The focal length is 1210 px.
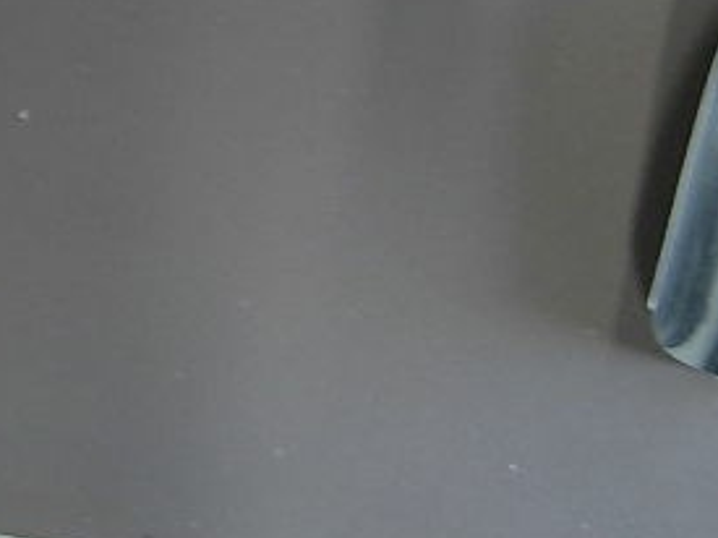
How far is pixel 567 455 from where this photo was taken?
368 mm

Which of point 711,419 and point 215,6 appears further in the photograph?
point 711,419

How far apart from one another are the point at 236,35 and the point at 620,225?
12.2cm

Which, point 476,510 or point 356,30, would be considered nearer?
point 356,30

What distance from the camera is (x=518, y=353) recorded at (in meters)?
0.36

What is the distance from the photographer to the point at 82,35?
33.8cm

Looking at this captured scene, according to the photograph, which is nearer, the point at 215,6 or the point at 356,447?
the point at 215,6

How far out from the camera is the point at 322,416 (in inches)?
14.20

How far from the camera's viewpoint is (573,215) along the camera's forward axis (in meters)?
0.36

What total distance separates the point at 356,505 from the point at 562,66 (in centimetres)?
14.0

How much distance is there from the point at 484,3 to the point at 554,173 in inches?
2.07

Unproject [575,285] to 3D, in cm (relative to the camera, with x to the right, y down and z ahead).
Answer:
(6.1, 0.4, 36.1)

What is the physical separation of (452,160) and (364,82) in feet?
0.11

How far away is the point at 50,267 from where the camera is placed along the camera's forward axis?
34.7 centimetres

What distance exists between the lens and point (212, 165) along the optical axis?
0.35m

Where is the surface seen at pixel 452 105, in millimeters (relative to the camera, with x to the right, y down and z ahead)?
(27, -47, 351)

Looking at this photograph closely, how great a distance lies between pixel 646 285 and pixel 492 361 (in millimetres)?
49

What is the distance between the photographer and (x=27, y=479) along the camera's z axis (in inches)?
14.00

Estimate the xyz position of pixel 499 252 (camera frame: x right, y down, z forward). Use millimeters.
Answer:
(40, -5, 358)

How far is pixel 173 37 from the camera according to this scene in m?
0.34

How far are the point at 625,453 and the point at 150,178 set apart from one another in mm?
157
